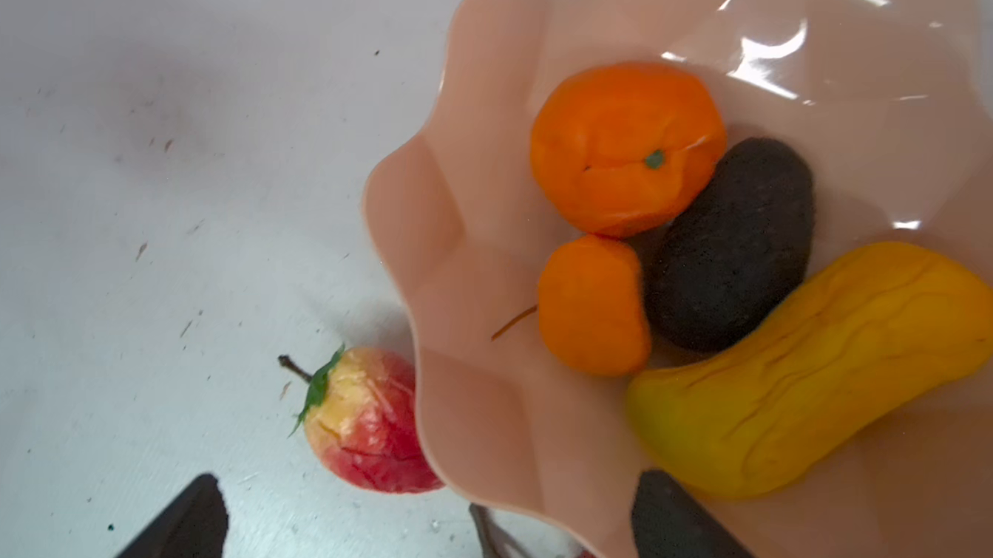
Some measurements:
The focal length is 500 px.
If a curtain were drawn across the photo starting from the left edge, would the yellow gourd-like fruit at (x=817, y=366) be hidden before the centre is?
no
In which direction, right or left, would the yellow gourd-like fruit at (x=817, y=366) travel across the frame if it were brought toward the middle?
left
